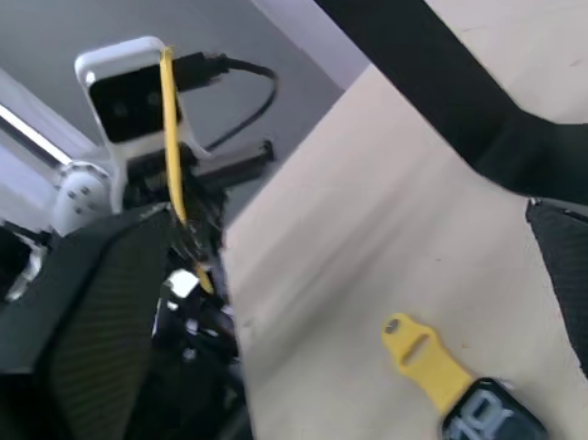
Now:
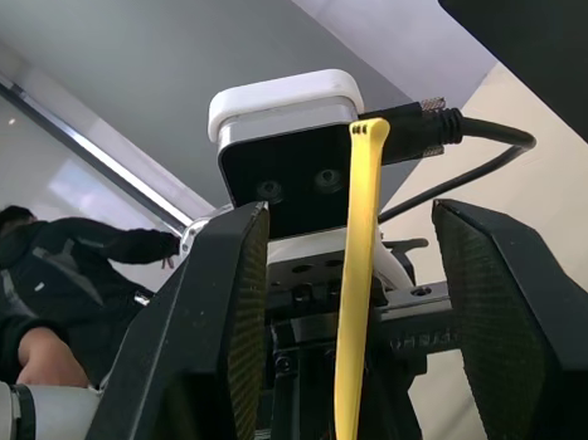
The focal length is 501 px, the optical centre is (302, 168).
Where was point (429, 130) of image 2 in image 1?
moved
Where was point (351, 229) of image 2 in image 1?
moved
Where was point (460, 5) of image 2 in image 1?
out of view
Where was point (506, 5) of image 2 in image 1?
out of view
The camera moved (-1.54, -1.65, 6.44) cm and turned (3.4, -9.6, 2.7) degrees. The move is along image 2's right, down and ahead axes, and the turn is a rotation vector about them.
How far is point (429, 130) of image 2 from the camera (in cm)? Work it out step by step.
Same point in image 1: it moved, so can't triangulate
Depth by eye: about 15.1 cm
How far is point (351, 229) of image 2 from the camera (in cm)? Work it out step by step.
Same point in image 1: it moved, so can't triangulate
Depth by eye: about 10.1 cm
